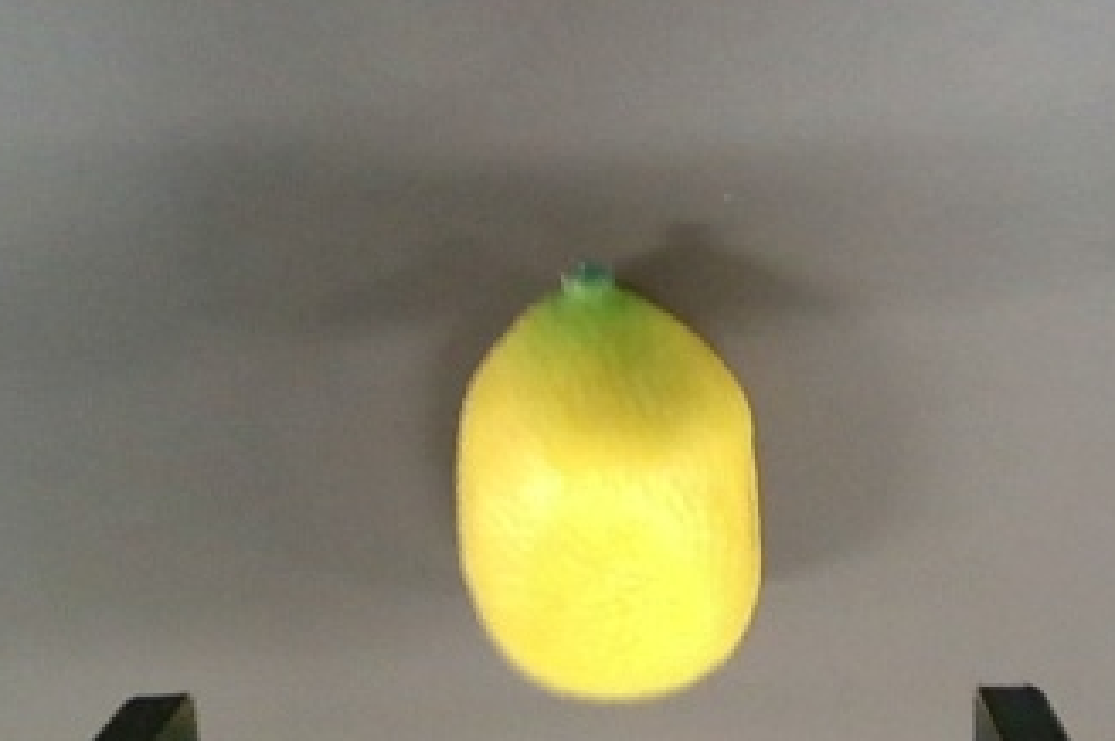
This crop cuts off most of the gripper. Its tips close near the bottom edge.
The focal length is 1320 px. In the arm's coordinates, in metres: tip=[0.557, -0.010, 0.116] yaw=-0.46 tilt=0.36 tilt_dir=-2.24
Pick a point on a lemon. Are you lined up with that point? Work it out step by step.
Lemon: at (606, 426)
Where the gripper would land: (666, 242)
Error right in the image ~ -0.007 m
Error up in the image ~ -0.012 m
Image right, in the arm's axes = (cos(yaw), sin(yaw)) = (cos(-0.46), sin(-0.46)) = (0.896, -0.444)
Image up, in the arm's axes = (-sin(yaw), cos(yaw)) = (0.444, 0.896)
Move = error right * image right + error up * image up = -0.007 * (0.896, -0.444) + (-0.012) * (0.444, 0.896) = (-0.012, -0.008) m
New position = tip + move = (0.557, -0.010) + (-0.012, -0.008) = (0.545, -0.018) m
Length of the move = sqrt((-0.012)**2 + (-0.008)**2) = 0.014 m
Lined up (within 0.02 m)? 0.014 < 0.02, so yes
